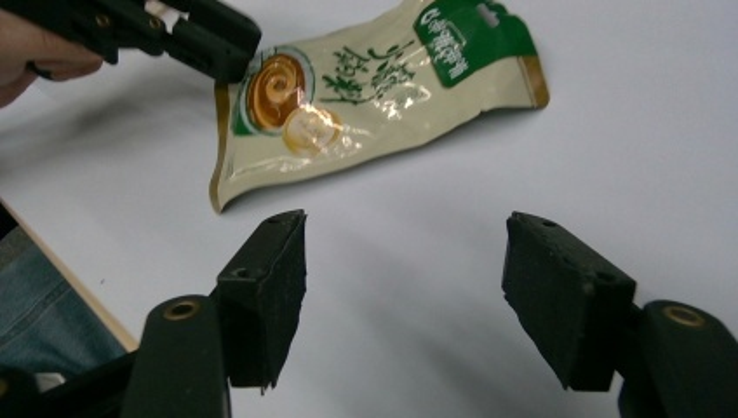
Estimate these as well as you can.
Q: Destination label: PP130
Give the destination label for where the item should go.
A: The destination label is PP130.
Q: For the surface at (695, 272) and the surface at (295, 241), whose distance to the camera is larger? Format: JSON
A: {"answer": "surface at (695, 272)"}
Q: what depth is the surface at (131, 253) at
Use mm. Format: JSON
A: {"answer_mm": 195}
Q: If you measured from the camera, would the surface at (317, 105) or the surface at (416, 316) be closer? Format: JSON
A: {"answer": "surface at (416, 316)"}
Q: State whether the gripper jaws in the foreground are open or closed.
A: Open.
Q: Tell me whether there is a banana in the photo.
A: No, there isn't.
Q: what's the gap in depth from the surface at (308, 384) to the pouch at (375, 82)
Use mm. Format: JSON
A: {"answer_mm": 69}
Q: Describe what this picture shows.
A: A shiny beige and green packet lies on a white surface, with black gripper jaws in the foreground and a hand and another black gripper part at the upper left.
